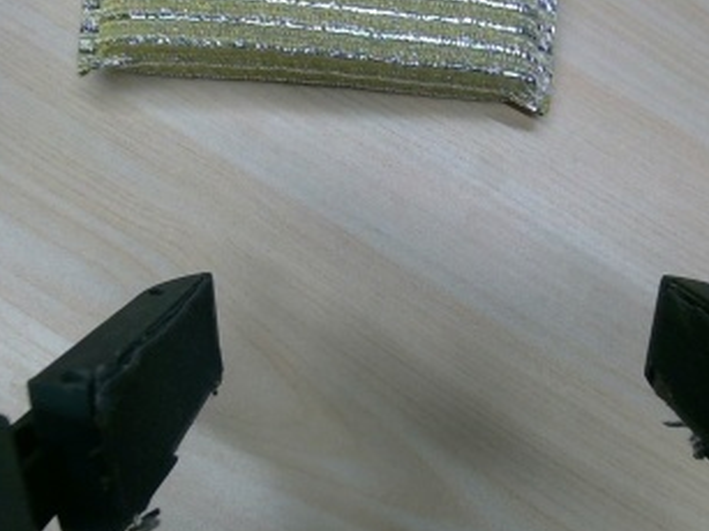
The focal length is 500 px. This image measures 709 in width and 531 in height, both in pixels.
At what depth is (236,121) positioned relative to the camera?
144 millimetres

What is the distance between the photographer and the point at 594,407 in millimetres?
130

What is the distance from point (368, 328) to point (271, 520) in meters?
0.053

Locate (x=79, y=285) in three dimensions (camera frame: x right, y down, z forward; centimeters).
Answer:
(-7.1, 0.5, 13.5)

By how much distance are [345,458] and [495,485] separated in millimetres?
39

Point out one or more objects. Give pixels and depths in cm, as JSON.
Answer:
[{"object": "sponge", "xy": [317, 33], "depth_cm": 13.5}]

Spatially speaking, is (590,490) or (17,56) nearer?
(590,490)

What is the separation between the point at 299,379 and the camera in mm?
131

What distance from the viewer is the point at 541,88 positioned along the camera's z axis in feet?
0.457

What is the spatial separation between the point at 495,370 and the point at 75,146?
0.424ft

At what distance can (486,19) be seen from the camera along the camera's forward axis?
136mm

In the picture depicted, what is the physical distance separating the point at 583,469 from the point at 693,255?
0.069 m

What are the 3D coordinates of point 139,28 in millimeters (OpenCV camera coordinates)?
(-56, -62, 134)

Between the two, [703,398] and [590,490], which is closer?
[703,398]

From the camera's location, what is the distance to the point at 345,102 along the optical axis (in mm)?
145

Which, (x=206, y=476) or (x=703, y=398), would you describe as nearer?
(x=703, y=398)

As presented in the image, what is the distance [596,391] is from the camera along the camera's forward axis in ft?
0.429

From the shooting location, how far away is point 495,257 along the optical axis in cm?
13.7
